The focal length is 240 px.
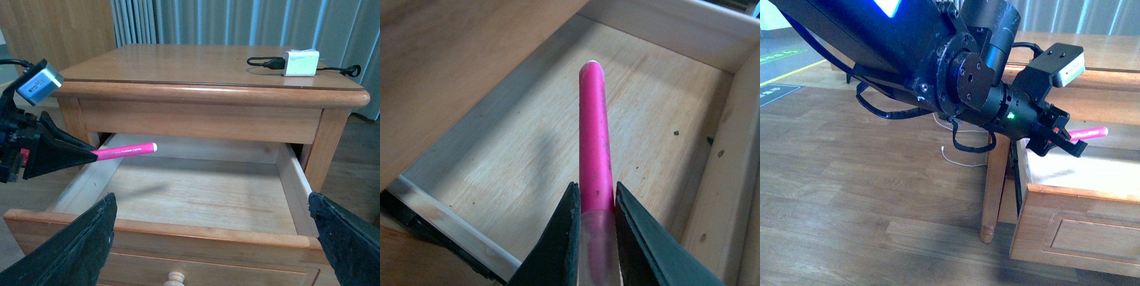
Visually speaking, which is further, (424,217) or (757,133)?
(757,133)

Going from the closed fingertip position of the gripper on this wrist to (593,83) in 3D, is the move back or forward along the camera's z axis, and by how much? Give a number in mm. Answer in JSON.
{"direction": "forward", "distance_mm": 32}

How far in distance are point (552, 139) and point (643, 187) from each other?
0.356 ft

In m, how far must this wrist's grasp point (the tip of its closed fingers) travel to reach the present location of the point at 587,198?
0.007

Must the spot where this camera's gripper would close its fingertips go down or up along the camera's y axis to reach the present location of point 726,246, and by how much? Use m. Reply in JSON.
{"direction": "down", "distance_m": 0.043}

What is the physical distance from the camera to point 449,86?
114 millimetres

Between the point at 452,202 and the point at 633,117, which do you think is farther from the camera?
the point at 633,117

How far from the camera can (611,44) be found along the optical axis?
1.156 ft

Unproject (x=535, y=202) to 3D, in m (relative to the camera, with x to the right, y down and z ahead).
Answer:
(-0.033, 0.053, 0.226)

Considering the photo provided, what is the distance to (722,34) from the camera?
0.302 meters

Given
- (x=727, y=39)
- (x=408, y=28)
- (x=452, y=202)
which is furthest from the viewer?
(x=727, y=39)

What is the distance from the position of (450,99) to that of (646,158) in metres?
0.202

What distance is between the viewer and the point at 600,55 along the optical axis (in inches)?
13.35

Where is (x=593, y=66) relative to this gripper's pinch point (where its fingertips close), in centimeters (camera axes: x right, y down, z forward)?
(0.4, -6.6, 4.0)

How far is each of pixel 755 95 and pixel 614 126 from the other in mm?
138

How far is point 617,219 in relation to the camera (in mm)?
86

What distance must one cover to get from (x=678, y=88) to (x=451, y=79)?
0.287 meters

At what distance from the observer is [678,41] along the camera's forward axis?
0.337 metres

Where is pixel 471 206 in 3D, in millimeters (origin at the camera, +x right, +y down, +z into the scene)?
(-92, 56, 220)

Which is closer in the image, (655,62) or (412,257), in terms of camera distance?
(412,257)

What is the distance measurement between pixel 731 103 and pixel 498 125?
27.5 centimetres

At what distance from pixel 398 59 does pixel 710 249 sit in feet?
0.655

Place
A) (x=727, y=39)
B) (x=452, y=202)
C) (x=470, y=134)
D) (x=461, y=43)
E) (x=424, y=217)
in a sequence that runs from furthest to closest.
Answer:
(x=727, y=39), (x=470, y=134), (x=452, y=202), (x=424, y=217), (x=461, y=43)

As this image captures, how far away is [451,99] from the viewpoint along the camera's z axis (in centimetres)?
11.8

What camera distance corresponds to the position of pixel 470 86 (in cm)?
12.7

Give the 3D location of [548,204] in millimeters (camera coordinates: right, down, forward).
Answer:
(-21, 55, 226)

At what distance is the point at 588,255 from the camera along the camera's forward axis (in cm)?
8.6
